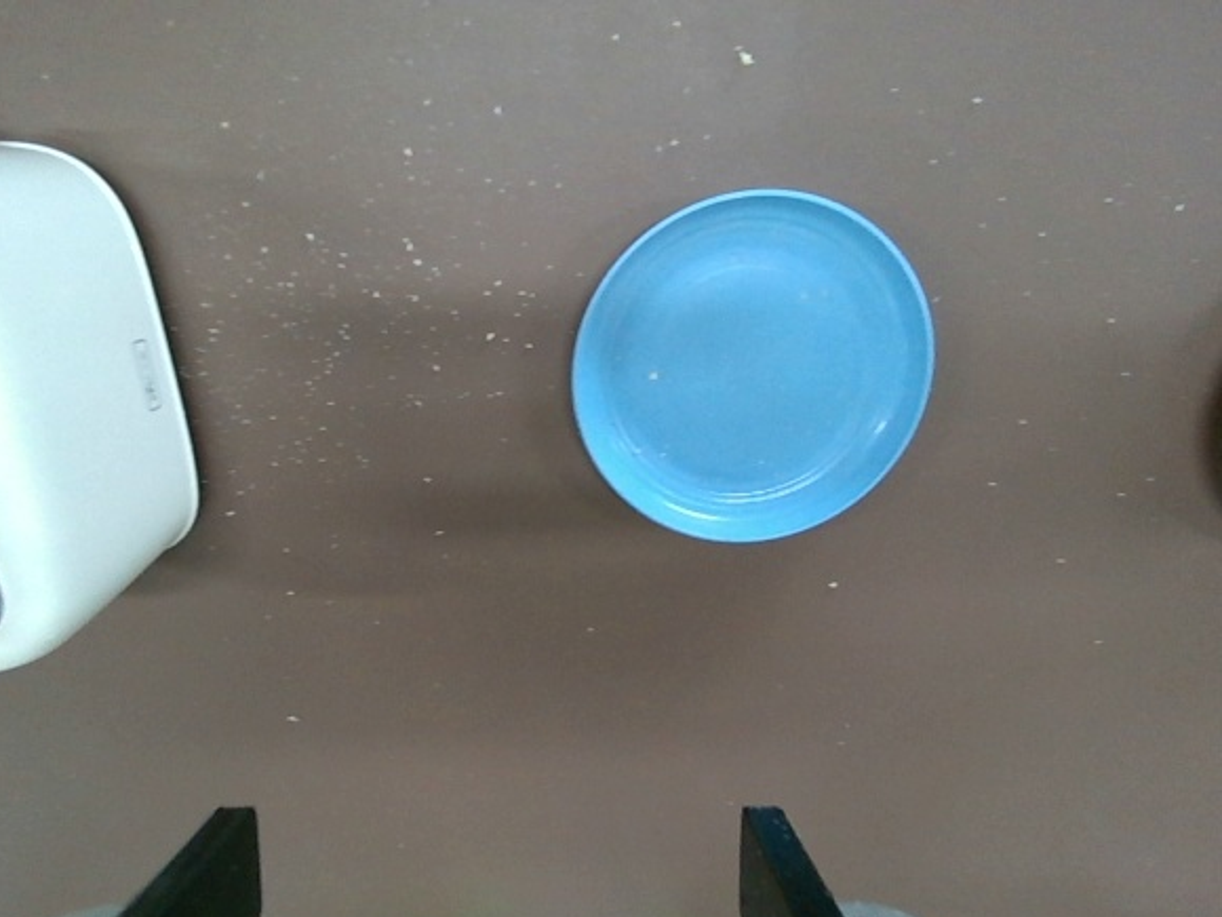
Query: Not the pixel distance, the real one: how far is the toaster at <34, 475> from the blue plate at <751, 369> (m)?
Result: Approx. 0.361m
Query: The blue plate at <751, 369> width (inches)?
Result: Approx. 7.8in
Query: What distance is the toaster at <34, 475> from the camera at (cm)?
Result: Approx. 34.0cm
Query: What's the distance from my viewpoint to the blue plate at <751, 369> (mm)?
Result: Approx. 469mm
